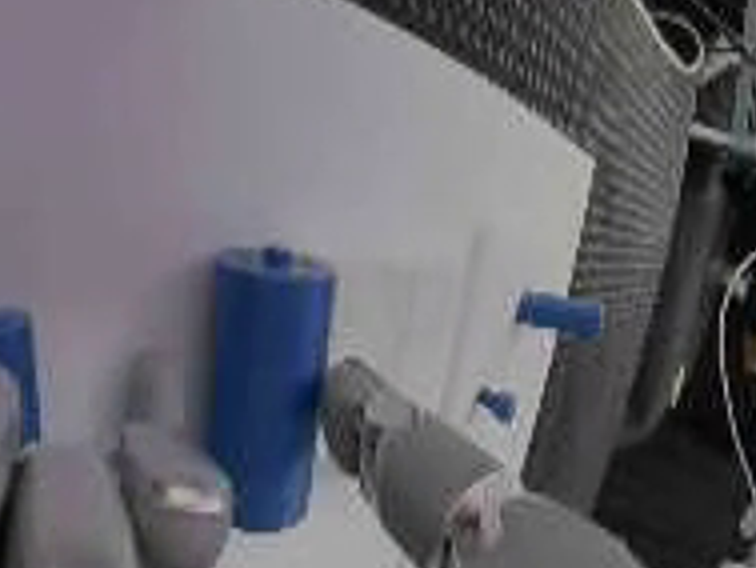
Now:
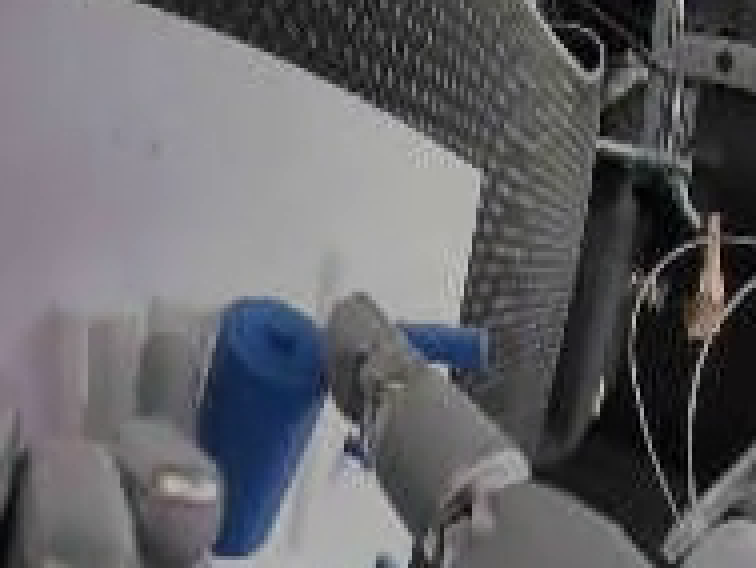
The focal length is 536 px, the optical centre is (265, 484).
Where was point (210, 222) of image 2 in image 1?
[386, 184]
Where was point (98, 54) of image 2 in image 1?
[316, 37]
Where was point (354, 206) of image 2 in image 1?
[489, 180]
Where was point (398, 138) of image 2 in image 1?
[524, 122]
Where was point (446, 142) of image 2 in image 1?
[556, 124]
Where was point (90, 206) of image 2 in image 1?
[305, 161]
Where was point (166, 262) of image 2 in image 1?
[354, 214]
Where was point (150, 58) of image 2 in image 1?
[351, 44]
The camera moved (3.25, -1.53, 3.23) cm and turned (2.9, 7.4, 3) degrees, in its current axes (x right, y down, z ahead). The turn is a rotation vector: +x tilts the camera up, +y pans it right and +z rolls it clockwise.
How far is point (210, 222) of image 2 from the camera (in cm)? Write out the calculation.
Match in image 1: (386, 184)
Lens distortion: too large to triangulate
Depth ≈ 15.5 cm
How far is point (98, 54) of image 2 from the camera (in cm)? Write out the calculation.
Match in image 1: (316, 37)
Lens distortion: too large to triangulate
Depth ≈ 11.2 cm
